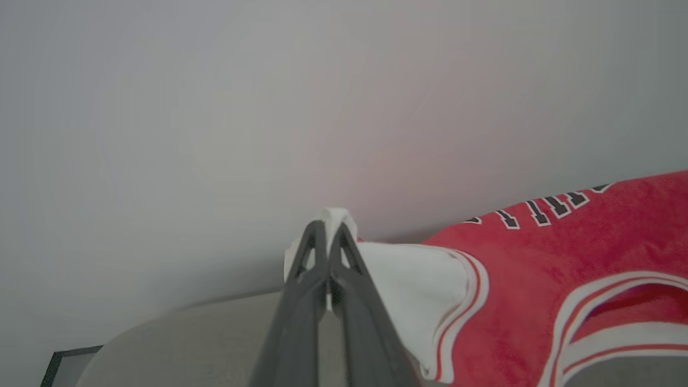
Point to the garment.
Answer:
[550, 266]

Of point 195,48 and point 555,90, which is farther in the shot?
point 555,90

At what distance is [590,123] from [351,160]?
30.9 cm

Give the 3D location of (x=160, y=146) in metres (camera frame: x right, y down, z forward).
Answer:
(-0.205, -0.052, 0.321)

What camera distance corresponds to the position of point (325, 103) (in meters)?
0.312

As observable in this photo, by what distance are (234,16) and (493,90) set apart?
27.4 cm

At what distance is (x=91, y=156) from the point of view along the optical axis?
0.318 m

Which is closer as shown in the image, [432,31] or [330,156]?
[432,31]

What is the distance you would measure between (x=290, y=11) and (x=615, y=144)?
0.461m

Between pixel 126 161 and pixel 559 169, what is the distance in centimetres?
56.8

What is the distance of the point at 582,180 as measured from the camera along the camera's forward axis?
1.507 feet

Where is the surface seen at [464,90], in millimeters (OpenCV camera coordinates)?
(129, -111, 326)

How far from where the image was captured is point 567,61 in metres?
0.320

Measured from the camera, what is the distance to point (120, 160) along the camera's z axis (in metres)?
0.327

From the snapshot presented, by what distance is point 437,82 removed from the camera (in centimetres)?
31.5

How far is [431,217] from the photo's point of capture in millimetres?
467

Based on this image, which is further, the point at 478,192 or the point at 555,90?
the point at 478,192

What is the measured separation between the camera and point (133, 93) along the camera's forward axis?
277mm
